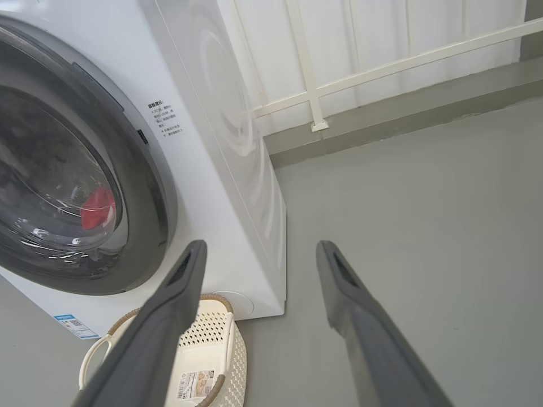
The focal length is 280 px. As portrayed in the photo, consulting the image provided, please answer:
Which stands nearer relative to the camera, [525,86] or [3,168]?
[3,168]

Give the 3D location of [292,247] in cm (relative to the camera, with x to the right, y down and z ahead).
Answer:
(5.7, 12.2, 77.1)

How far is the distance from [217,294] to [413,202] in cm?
56.1

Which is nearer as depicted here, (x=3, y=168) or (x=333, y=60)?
(x=3, y=168)

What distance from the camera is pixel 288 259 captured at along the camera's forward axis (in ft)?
2.425

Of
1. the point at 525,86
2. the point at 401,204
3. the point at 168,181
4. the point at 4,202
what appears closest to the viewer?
the point at 168,181

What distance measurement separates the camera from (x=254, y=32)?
1048mm

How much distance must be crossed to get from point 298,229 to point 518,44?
1134 mm

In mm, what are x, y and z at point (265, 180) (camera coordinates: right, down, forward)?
(-15, -57, 680)

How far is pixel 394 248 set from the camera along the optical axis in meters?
0.662

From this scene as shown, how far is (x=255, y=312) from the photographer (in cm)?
58.4

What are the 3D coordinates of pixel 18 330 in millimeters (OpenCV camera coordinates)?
(-847, 428, 848)

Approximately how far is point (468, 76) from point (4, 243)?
1.536 meters

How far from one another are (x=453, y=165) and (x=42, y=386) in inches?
49.69

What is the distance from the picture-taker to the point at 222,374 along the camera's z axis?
0.394 m

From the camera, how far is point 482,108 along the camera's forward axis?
3.327 feet

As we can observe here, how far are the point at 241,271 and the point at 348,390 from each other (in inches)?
10.16

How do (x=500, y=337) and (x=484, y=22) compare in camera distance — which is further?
(x=484, y=22)

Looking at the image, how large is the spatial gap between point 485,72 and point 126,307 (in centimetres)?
144.9

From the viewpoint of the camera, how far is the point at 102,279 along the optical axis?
1.599 feet

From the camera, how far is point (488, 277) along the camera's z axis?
53.6cm

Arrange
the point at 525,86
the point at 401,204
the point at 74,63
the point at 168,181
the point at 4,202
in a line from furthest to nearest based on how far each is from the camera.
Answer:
the point at 525,86
the point at 401,204
the point at 4,202
the point at 168,181
the point at 74,63

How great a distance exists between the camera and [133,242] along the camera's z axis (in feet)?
1.401
